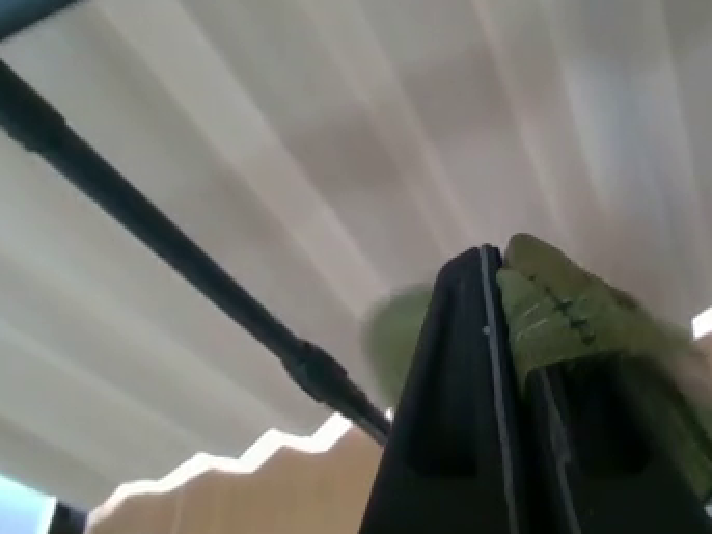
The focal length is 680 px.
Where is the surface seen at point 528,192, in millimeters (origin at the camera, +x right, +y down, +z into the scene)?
(213, -93, 829)

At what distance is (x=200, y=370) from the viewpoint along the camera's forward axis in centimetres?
114.8

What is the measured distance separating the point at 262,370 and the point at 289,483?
351 millimetres

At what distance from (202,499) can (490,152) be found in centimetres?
104.2

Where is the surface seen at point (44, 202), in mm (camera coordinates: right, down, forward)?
(-368, -75, 870)

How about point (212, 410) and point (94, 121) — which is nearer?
point (94, 121)

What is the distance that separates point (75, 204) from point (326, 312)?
0.35 meters

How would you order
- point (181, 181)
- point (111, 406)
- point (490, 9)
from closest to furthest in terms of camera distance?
point (490, 9) < point (181, 181) < point (111, 406)

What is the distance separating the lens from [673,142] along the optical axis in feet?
2.51

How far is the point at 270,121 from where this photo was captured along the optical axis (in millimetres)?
766

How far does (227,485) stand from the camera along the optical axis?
1.45m

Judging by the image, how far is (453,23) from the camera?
0.67 m

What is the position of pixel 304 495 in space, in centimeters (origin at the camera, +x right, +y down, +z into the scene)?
(-10.1, 45.1, 134.1)

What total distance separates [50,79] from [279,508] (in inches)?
36.19

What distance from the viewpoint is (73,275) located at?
970 mm

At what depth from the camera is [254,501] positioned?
54.80 inches

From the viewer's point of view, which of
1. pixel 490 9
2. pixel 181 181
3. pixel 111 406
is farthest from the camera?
pixel 111 406

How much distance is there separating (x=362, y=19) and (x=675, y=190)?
44.6 centimetres

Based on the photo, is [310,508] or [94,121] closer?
[94,121]

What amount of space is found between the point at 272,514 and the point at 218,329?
494 millimetres

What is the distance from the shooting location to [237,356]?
3.639ft

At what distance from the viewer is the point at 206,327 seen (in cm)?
105.2

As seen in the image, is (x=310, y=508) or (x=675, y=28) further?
(x=310, y=508)
